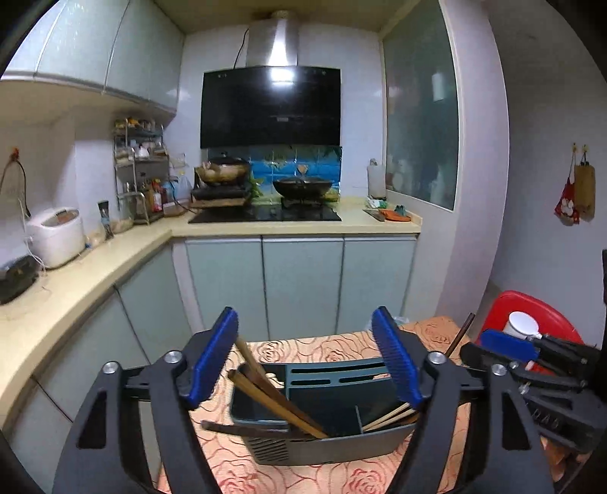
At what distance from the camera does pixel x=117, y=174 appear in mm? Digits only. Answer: 928
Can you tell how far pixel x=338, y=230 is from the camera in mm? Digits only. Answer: 1025
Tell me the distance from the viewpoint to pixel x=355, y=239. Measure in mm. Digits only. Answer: 1045
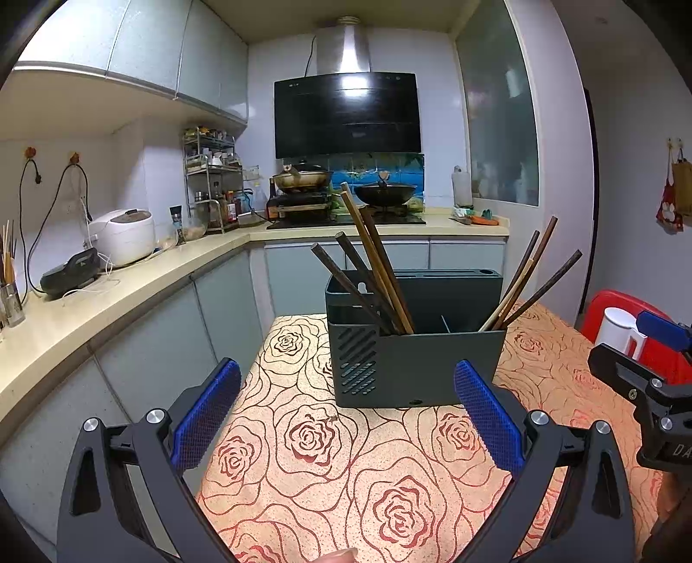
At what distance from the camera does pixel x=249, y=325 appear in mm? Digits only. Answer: 1172
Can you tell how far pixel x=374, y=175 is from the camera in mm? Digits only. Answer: 1526
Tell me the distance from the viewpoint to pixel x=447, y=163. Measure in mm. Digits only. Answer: 1457
